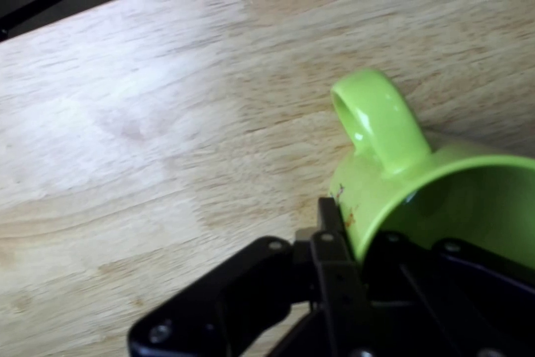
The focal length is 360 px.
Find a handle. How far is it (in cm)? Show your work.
Location: (374, 113)
Opposite edges: (353, 72), (403, 169)
Apparent size = sqrt((403 - 353)**2 + (169 - 72)**2) = 109 px
True size ~ 4.3 cm
Distance from the camera = focal length * true size / apparent size = 360 * 4.3 / 109 = 14.2 cm
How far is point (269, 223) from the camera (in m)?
0.218
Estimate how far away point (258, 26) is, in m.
0.191
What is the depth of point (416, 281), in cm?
9.6
